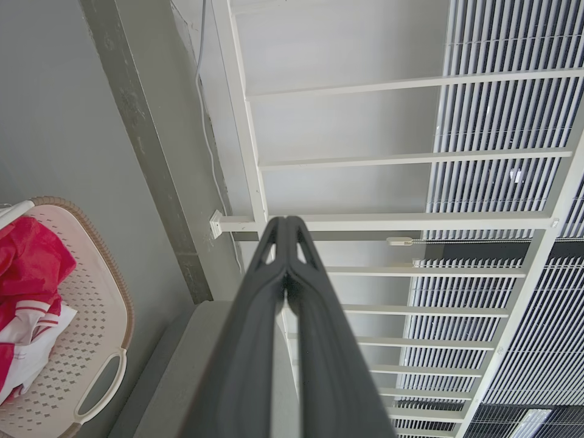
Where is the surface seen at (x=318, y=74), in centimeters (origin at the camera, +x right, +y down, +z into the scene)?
(8.2, -45.0, 91.2)

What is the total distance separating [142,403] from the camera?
1.918 ft

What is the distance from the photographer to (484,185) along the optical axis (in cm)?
85.6

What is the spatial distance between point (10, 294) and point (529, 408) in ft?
6.753

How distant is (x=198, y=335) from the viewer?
70.0 cm

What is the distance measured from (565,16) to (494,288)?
32.05 inches

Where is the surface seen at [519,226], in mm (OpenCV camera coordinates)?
(630, 21, 843)

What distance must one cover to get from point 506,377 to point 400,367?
1.670 ft

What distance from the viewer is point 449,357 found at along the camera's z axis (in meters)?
1.247

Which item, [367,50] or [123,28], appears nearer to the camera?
[123,28]

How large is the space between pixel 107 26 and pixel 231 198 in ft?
2.377

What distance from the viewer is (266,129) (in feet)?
3.375

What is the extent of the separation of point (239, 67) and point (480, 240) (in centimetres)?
91.1

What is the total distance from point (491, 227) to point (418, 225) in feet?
0.650

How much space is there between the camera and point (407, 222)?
2.902 ft

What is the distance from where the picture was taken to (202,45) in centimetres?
83.6

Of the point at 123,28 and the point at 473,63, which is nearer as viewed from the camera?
the point at 123,28

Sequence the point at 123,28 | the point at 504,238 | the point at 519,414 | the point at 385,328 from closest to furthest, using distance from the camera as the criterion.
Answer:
the point at 123,28 < the point at 504,238 < the point at 385,328 < the point at 519,414

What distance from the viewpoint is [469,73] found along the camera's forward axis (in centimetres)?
69.0

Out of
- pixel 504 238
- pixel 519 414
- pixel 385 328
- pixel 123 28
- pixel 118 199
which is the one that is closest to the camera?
pixel 123 28

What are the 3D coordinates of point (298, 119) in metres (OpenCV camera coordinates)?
(0.022, -0.339, 0.999)

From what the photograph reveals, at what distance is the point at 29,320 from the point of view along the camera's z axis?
0.357m

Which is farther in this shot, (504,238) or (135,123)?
(504,238)
